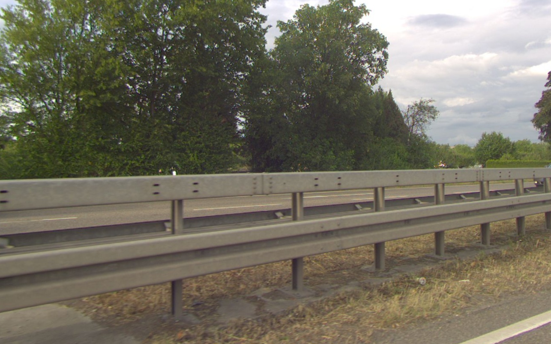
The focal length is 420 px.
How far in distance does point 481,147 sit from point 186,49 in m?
76.4

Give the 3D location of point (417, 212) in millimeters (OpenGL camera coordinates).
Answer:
(1649, -450, -5025)

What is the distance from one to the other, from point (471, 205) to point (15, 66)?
52.8 ft

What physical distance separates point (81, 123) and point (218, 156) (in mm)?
6208

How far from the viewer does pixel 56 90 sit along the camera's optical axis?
51.7 ft

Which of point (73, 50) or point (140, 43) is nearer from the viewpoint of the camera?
point (73, 50)

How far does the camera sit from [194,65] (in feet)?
55.8

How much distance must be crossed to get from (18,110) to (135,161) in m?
4.65

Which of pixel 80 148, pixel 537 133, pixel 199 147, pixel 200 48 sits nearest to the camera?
pixel 80 148

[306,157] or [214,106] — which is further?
[306,157]

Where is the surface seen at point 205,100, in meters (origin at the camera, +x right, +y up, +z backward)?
(-3.71, 3.58, -21.78)

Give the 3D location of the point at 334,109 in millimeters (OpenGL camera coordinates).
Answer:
(3138, 3218, -22523)

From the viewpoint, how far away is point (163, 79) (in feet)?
56.2

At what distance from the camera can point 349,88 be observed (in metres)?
22.6

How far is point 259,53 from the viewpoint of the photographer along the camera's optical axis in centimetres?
1986

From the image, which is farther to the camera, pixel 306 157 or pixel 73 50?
pixel 306 157

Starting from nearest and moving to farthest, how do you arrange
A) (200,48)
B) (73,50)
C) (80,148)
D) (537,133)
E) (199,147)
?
(73,50), (80,148), (200,48), (199,147), (537,133)

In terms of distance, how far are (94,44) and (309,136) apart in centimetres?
1217

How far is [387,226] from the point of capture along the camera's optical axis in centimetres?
465

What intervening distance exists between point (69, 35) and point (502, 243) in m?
15.3

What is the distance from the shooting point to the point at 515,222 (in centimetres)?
775

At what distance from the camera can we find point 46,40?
15119 mm

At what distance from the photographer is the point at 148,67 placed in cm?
1661
